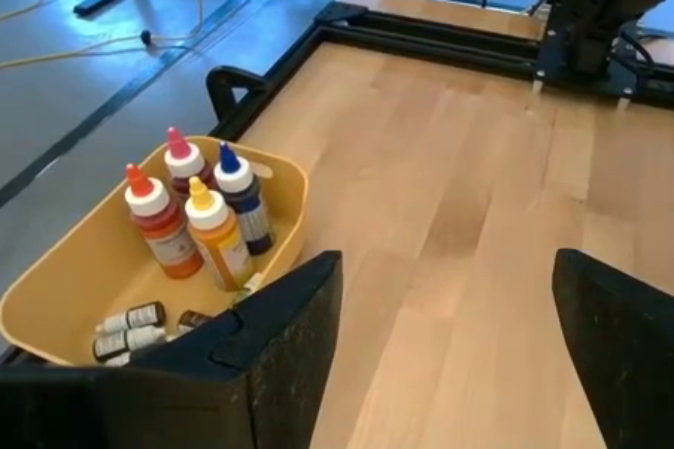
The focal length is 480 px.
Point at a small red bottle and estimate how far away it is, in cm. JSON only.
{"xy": [158, 218], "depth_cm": 36.5}
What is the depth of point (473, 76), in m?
0.641
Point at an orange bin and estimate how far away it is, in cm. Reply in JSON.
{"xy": [96, 278], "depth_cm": 37.9}
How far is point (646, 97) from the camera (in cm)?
59.6
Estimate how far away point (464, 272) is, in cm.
43.2
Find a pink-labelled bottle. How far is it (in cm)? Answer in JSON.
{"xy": [188, 166], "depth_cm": 38.5}
